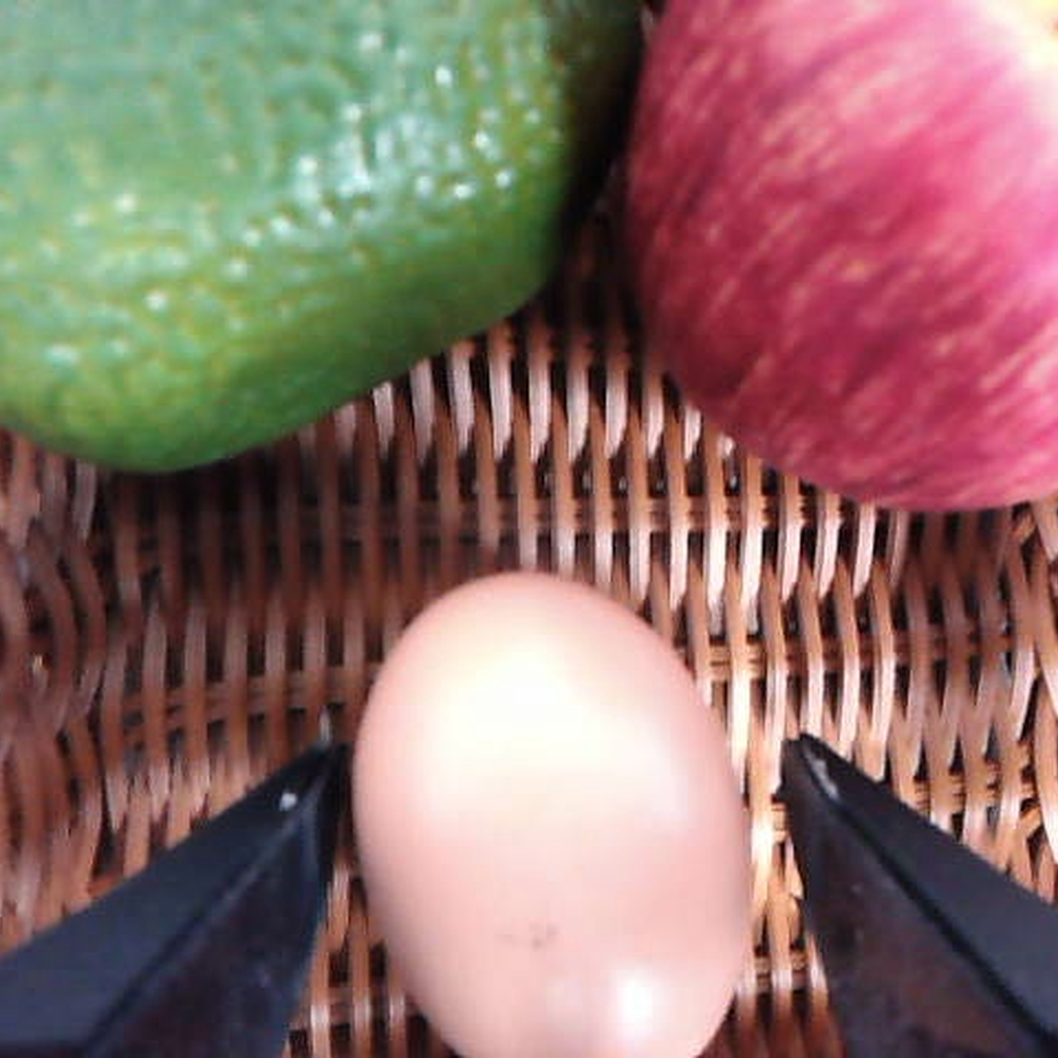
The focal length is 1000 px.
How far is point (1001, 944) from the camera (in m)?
0.080
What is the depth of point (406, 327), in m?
0.100
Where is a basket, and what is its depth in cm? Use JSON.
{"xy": [84, 651], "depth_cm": 13.0}
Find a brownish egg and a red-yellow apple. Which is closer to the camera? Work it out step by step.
Brownish egg: pixel (554, 825), depth ≈ 10.2 cm
Red-yellow apple: pixel (940, 232), depth ≈ 7.5 cm
Comparison: 7.5 < 10.2
Closer: red-yellow apple
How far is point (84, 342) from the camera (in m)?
0.087
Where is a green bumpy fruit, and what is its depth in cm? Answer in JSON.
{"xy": [153, 230], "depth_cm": 8.3}
